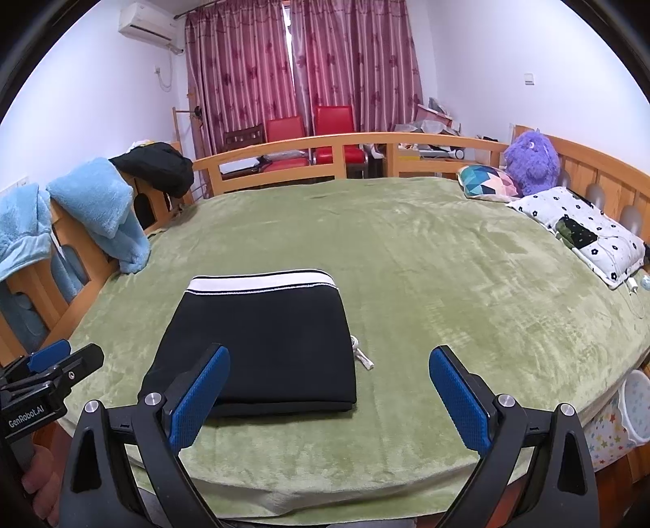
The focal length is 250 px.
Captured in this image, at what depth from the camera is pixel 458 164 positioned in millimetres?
1153

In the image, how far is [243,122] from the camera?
2051 mm

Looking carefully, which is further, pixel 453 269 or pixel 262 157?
pixel 262 157

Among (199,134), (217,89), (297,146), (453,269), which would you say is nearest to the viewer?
(453,269)

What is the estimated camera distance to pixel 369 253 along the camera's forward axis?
24.70 inches

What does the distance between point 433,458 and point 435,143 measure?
1307 millimetres

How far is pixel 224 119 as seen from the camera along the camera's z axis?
2009mm

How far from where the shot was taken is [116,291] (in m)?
0.59

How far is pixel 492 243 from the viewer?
62.1 cm

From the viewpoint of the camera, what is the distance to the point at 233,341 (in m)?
0.35

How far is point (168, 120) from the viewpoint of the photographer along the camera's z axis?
5.446 feet

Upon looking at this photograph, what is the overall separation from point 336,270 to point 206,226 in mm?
652

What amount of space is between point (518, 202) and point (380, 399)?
108.7cm

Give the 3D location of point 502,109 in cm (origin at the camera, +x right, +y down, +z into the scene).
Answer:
(119.2, -115.7, 113.0)

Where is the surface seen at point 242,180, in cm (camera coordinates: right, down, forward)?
(-44.9, -50.1, 117.3)

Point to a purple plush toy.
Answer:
(532, 160)

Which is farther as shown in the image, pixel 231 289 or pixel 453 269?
pixel 453 269

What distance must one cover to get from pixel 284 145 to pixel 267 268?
77.4 centimetres
